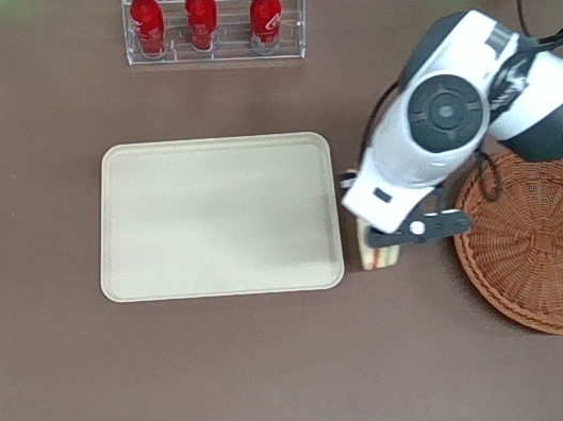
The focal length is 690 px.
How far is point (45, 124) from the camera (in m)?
1.201
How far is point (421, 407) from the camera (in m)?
0.998
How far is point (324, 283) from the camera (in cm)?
106.7
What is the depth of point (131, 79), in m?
1.228
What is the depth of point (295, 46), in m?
1.233
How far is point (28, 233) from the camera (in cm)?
112.8
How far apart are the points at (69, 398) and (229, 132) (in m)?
0.490
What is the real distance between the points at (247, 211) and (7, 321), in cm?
41.0
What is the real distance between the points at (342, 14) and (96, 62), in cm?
45.2
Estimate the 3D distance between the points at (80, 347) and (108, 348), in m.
0.043
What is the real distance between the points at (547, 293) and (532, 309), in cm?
5.1
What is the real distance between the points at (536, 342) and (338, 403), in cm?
30.7
